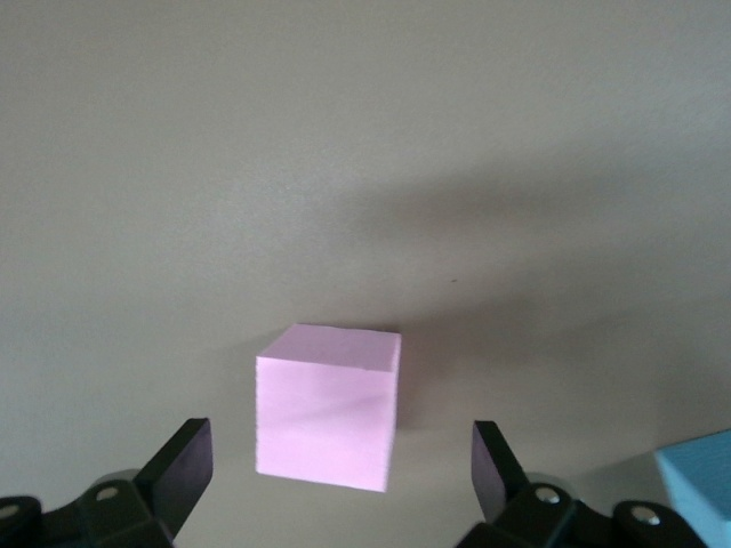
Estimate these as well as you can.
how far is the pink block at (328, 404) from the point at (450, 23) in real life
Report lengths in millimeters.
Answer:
200 mm.
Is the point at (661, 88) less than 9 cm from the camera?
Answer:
No.
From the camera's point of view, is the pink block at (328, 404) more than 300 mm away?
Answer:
No.
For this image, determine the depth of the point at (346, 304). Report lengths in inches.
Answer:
10.1 in.
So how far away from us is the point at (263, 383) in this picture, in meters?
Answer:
0.205 m.
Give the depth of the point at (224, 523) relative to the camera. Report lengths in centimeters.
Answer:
28.9 cm.
